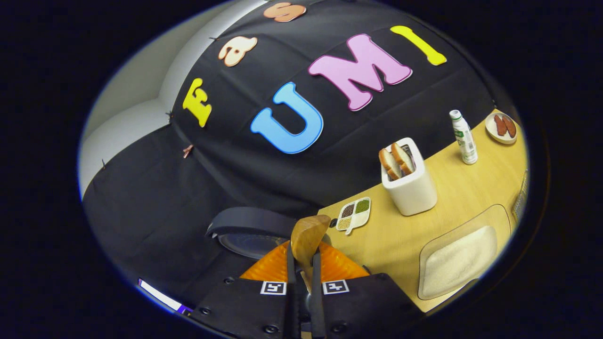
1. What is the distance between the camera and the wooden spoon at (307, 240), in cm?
around 10.9 centimeters
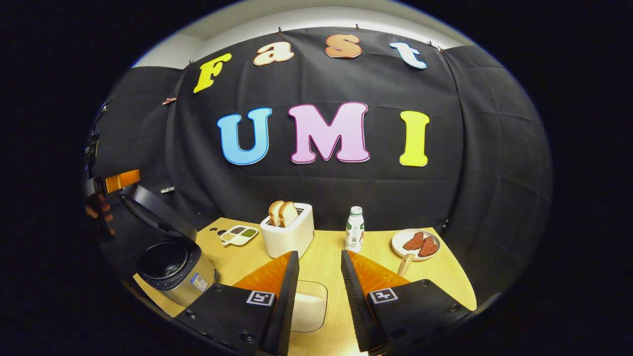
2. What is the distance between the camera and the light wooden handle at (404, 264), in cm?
around 24.4 centimeters
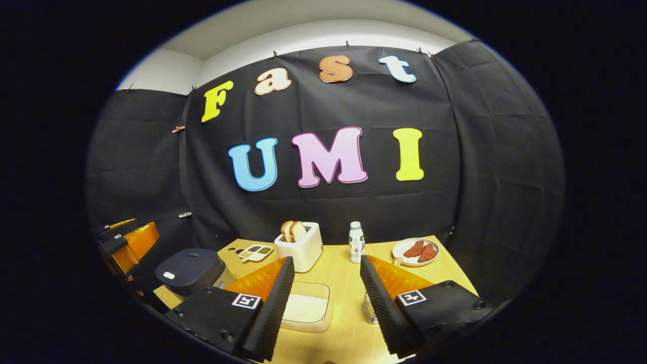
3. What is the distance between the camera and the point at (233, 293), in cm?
around 6.4 centimeters
